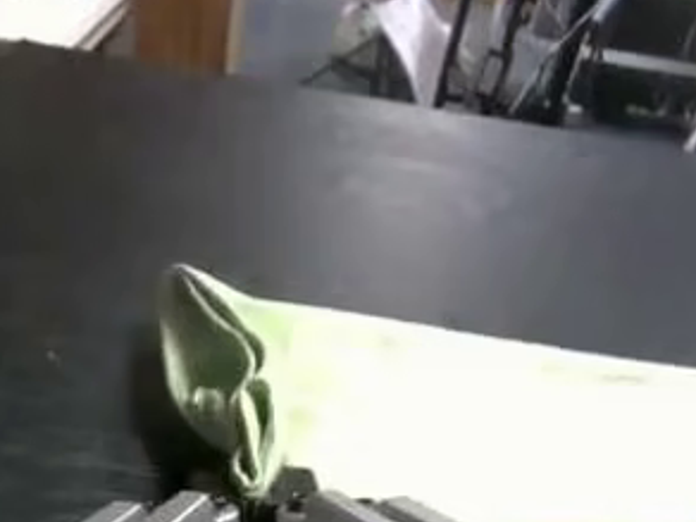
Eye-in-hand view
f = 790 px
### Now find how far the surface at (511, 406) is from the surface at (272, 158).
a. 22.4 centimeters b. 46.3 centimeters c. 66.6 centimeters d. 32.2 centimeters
a

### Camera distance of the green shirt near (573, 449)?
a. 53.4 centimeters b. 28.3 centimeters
b

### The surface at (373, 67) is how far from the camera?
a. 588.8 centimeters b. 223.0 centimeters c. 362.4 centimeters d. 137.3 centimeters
c

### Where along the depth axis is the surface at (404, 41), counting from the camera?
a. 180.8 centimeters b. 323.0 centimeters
b

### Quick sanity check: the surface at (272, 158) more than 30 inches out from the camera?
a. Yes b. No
b

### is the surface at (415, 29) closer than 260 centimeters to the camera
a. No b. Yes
a

